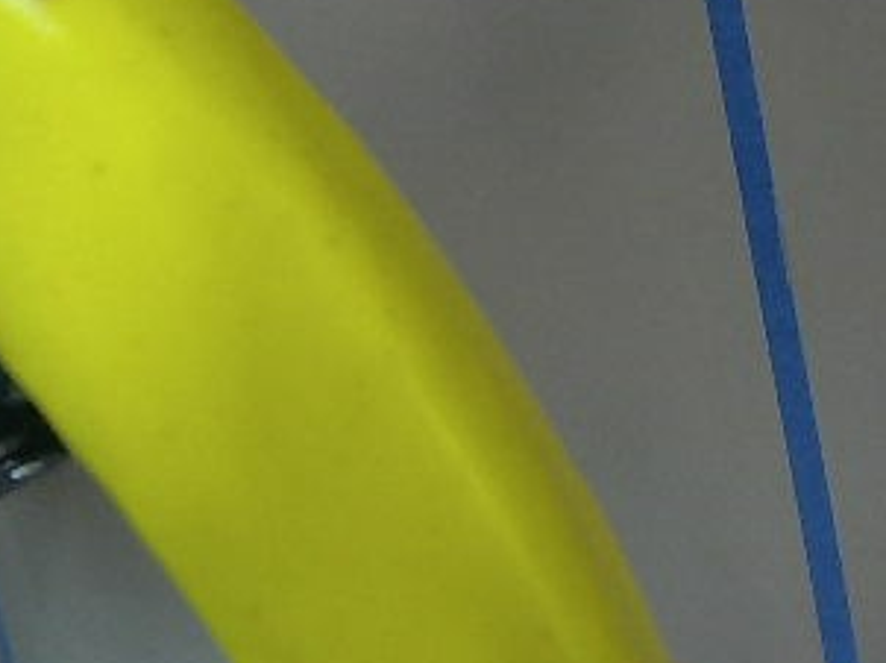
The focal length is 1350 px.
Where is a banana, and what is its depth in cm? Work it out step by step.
Position in the image: (148, 212)
Edge pixels: (83, 463), (420, 229)
Span in pixels = √((420 − 83)² + (463 − 229)²) = 410 px
Physical span ≈ 3.5 cm
Distance from the camera = focal length × physical span ÷ span in pixels = 1350 × 3.5 ÷ 410 = 11.5 cm
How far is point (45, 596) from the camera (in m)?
0.603
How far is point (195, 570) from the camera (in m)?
0.116
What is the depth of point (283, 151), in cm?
11.4
